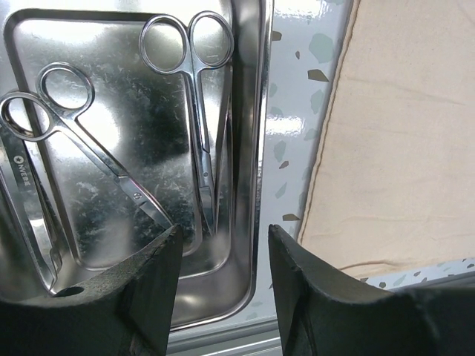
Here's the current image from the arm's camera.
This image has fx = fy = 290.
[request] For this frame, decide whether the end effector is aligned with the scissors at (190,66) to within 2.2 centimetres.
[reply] Nope.
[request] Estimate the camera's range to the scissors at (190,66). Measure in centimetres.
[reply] ~17 centimetres.
